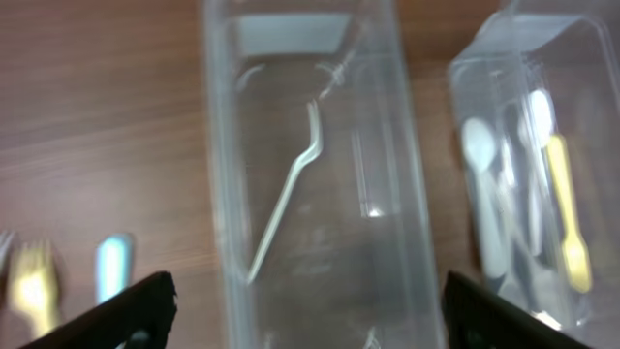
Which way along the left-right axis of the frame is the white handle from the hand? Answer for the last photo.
Right.
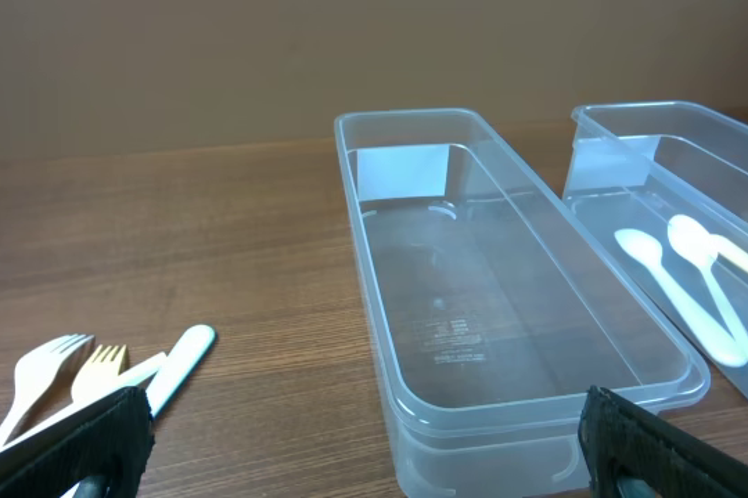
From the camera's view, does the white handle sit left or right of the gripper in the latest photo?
Right.
